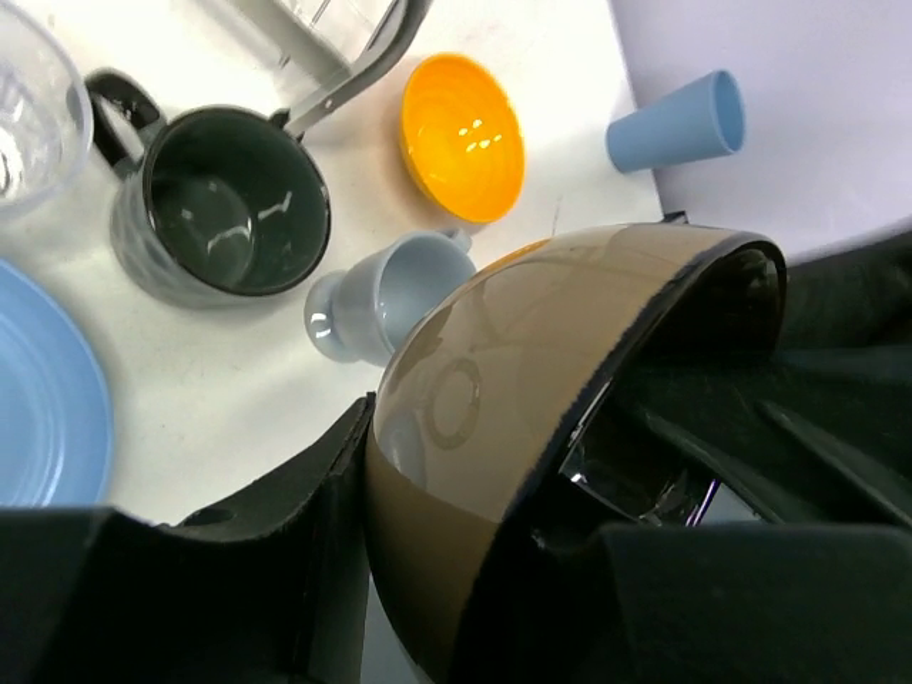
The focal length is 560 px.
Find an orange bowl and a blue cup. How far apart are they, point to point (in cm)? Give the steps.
Orange bowl: at (460, 138), depth ≈ 45.7 cm
Blue cup: at (694, 124), depth ≈ 56.0 cm
Gap in the image plane ≈ 24.4 cm
Depth gap = 56.0 - 45.7 = 10.3 cm
Total distance = √(gap in the image plane² + depth gap²) = √(24.4² + 10.3²) = 26.5 cm
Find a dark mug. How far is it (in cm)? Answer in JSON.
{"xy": [220, 217], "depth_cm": 33.1}
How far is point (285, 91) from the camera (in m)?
0.372
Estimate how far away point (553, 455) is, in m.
0.068
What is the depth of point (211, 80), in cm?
33.9
